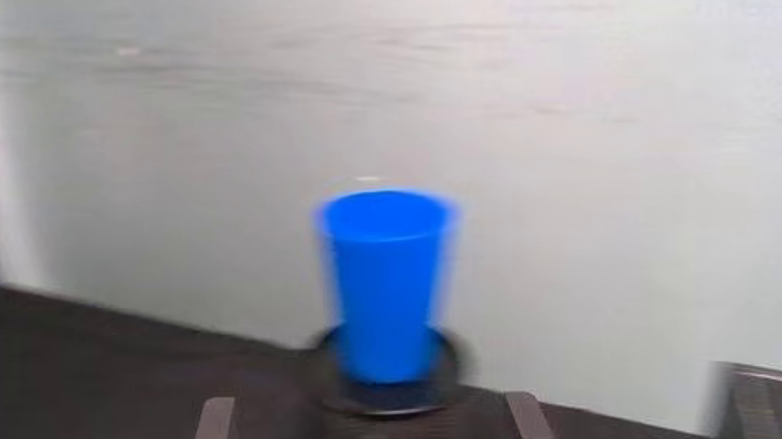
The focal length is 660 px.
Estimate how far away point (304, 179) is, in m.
0.797
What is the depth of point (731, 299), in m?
0.660
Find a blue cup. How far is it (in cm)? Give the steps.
Pixel: (386, 338)
Edge pixels: (386, 191), (386, 383)
Span in the image = 383 − 191 = 192 px
True span ≈ 9.6 cm
Depth = focal length × true span / span in the image = 660 × 9.6 / 192 = 33.0 cm
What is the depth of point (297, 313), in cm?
87.8
